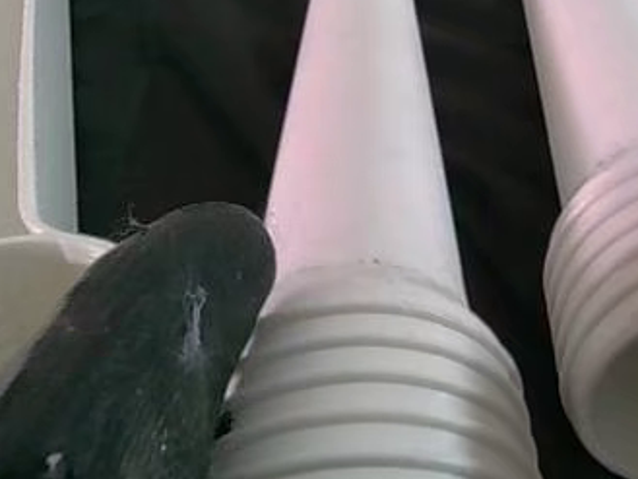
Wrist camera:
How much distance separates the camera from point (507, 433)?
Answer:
95 millimetres
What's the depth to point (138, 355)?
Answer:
68 millimetres
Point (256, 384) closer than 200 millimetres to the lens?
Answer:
yes
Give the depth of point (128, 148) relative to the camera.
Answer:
236 millimetres
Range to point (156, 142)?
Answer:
236 millimetres
